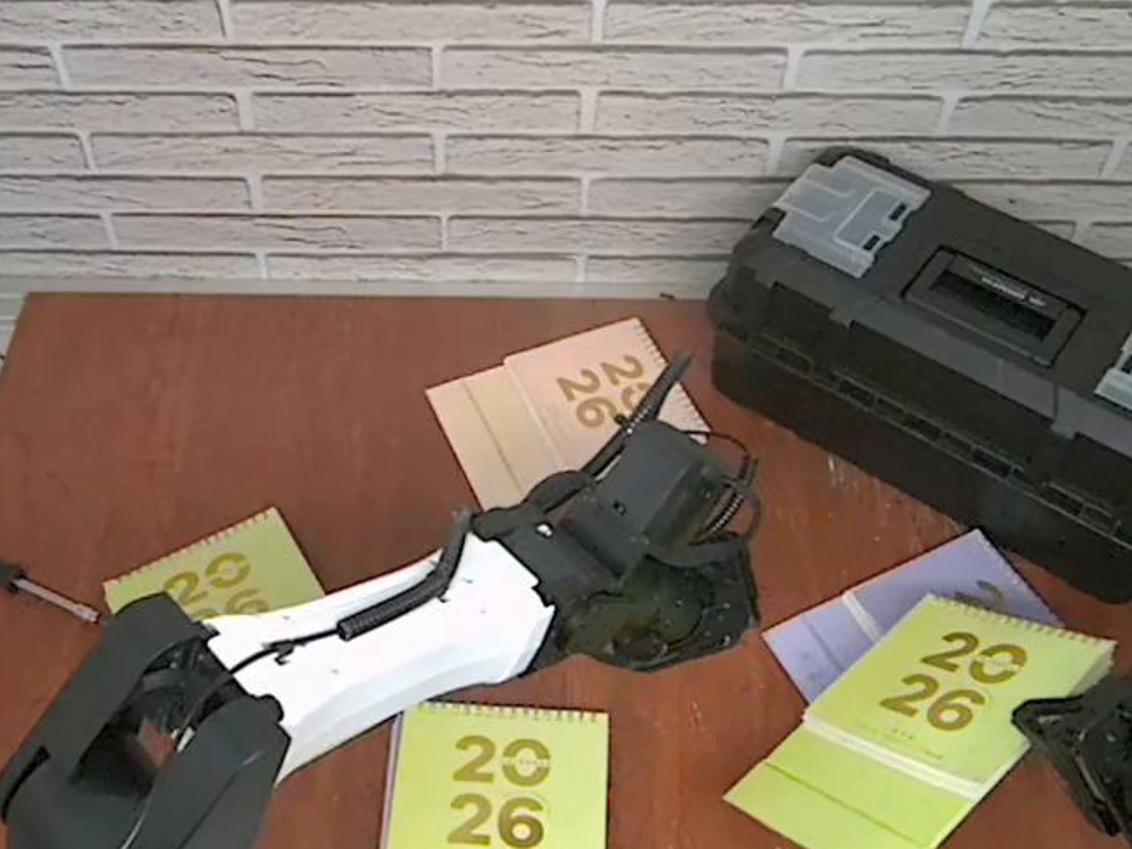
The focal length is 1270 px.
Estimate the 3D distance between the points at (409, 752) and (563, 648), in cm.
28.8
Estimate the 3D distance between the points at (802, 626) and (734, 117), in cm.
45.4
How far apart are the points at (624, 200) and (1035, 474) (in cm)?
45.3
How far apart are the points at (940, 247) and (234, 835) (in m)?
0.762
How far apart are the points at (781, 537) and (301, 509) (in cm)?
40.4
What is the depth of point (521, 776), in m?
0.891
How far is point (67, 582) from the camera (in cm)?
102.1
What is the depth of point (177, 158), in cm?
115.8
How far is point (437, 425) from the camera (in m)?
1.130
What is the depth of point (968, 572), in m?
1.029
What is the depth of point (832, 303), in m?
1.005
